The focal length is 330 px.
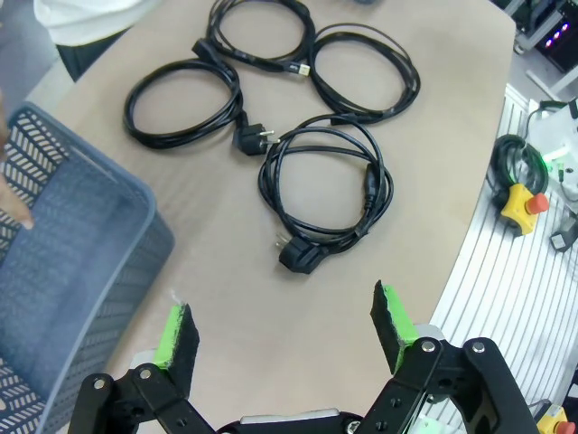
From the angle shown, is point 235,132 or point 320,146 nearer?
point 235,132

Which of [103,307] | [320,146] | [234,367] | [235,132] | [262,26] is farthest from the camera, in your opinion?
[262,26]

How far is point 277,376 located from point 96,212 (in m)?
0.288

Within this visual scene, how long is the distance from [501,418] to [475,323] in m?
0.568

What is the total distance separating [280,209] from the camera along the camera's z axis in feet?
1.206

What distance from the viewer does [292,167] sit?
1.300 feet

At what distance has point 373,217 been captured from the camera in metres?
0.371

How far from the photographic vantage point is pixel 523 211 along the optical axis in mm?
532

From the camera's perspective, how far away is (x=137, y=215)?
0.354 meters

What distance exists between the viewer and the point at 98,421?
69mm

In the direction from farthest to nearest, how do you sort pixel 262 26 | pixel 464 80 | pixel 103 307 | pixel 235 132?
1. pixel 464 80
2. pixel 262 26
3. pixel 235 132
4. pixel 103 307

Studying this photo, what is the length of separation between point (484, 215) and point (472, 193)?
20.6cm

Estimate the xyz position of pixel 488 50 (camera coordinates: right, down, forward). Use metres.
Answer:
(0.399, -0.346, 0.511)

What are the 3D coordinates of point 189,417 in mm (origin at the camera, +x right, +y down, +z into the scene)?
(-27, 52, 73)

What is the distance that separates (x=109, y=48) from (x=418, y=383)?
1.841 ft

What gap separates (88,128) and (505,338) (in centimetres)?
80.4

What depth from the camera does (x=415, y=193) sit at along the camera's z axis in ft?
1.342

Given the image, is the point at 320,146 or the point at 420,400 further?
the point at 320,146

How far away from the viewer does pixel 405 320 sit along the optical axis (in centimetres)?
11.4

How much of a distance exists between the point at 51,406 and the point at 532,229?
77.3 centimetres

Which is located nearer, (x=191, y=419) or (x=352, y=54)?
(x=191, y=419)

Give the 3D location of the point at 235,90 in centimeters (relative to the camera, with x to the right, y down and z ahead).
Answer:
(-7.1, -16.8, 39.5)

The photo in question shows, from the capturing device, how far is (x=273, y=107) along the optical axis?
1.356 feet
